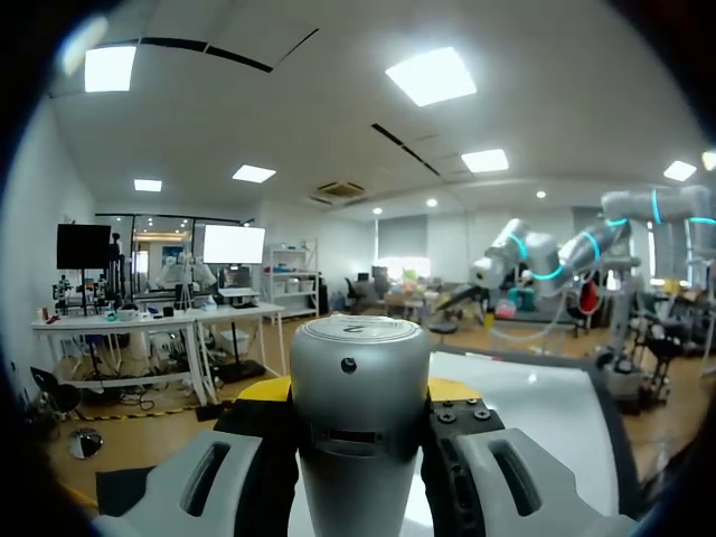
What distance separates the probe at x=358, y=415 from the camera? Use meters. 0.065 m, roughly.
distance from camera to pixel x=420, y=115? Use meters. Close to 1.991 m.
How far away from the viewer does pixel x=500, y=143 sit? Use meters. It's 2.264 m away.
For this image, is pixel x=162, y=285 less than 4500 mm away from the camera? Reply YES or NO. YES
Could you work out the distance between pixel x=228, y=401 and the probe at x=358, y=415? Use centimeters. Just about 208.1 cm.
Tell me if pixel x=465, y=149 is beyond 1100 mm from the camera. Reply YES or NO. YES
